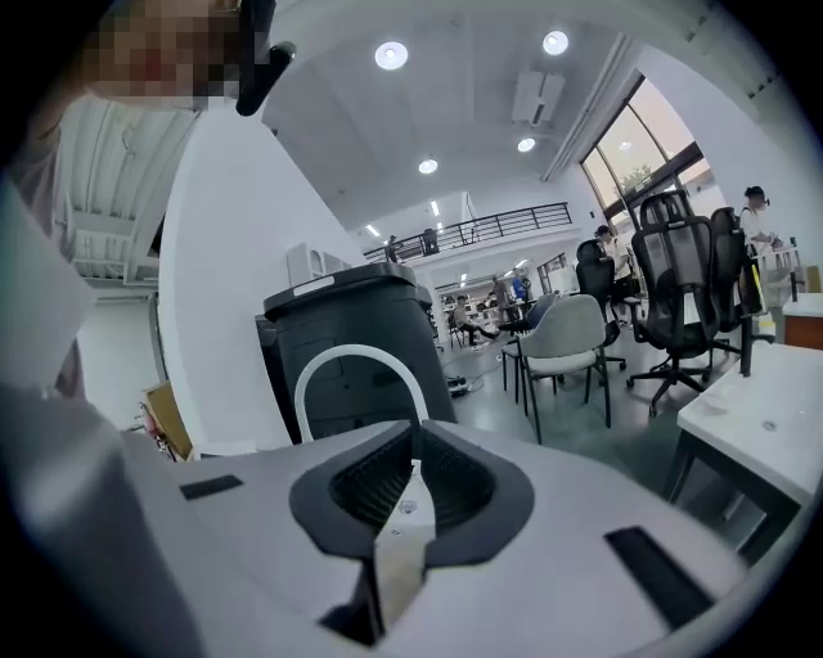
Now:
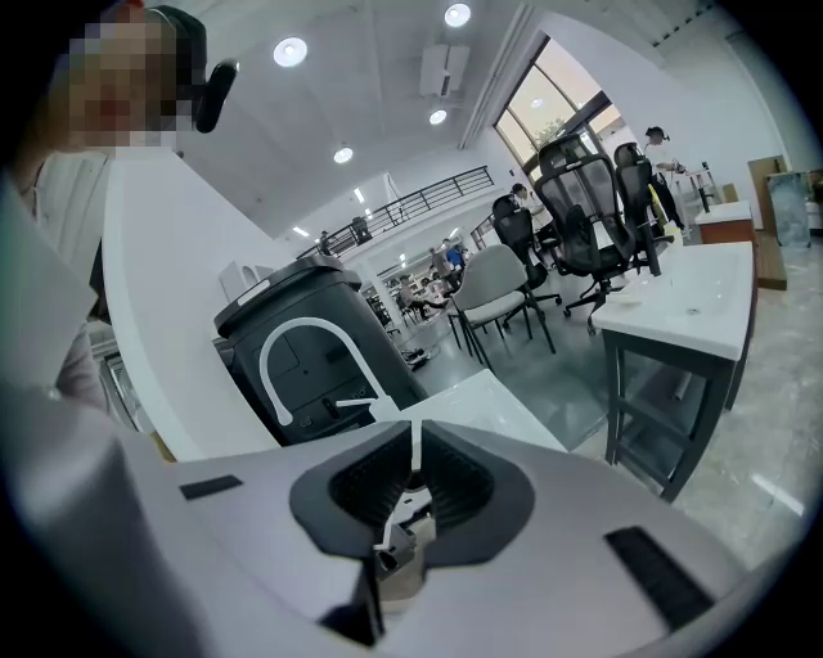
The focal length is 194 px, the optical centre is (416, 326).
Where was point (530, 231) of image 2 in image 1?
[610, 284]
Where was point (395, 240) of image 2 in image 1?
[461, 259]
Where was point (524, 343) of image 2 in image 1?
[577, 406]
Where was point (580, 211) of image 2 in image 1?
[673, 276]
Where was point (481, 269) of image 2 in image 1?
[562, 318]
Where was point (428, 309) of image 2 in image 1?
[478, 335]
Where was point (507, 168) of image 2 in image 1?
[588, 209]
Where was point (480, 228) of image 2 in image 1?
[548, 264]
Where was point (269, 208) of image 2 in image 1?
[348, 202]
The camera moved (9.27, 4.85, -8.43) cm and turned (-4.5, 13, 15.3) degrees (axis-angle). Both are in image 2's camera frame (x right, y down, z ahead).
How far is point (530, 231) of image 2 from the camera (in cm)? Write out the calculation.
In image 1: (610, 284)
Lens distortion: too large to triangulate
Depth by eye ≈ 150.2 cm
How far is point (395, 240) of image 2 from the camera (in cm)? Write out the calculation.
In image 1: (461, 259)
Lens distortion: small
Without the rotation = (461, 259) rotated by (4.5, -13, -15.3) degrees = (396, 239)
Disparity in x = 396 - 395 = 1 px, too small to triangulate
Depth by eye ≈ 555.9 cm
